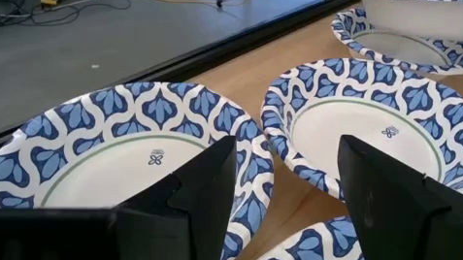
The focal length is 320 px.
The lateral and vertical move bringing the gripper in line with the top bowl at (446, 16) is 17.1 cm right and 2.4 cm up.
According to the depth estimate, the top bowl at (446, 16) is 30.5 cm from the camera.
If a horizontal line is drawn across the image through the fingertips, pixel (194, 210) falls below it.
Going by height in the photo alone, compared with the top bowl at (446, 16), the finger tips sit lower.
